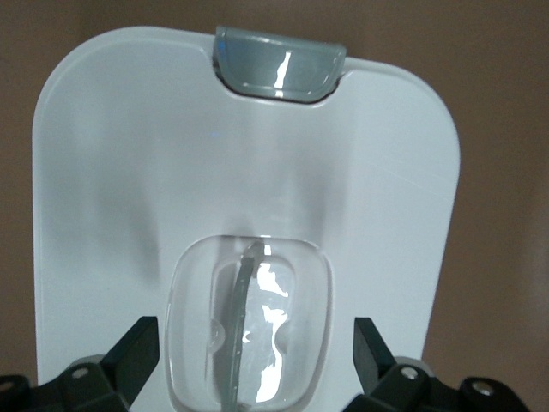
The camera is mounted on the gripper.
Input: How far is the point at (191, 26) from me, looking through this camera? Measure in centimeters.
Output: The point at (191, 26) appears at a camera distance of 29.0 cm.
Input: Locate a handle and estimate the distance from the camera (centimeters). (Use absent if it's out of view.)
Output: (238, 321), 21.4 cm
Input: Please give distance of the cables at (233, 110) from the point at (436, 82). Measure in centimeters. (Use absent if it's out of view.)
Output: absent
